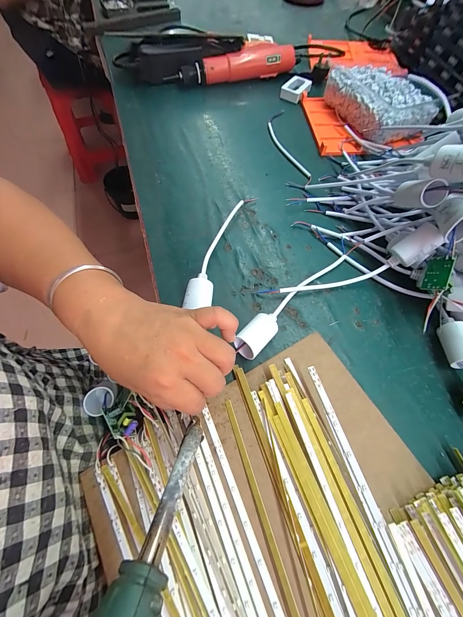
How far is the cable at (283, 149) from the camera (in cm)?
42.2
